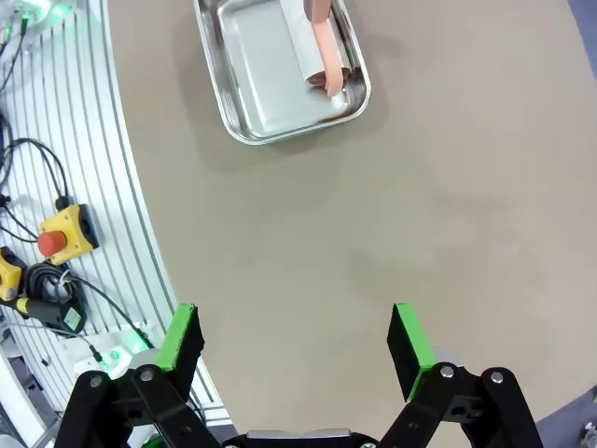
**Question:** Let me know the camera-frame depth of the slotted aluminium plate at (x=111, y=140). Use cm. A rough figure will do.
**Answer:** 47 centimeters.

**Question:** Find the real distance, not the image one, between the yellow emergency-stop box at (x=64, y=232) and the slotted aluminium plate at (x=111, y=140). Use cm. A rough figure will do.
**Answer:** It's about 17 centimeters.

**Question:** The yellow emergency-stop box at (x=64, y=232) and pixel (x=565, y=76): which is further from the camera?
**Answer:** The yellow emergency-stop box at (x=64, y=232), by depth.

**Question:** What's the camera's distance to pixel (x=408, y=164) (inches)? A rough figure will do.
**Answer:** It's 13 inches away.

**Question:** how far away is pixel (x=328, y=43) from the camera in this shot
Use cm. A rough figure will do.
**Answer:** Roughly 25 centimeters from the viewpoint.

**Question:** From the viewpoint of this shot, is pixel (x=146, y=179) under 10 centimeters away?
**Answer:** No.

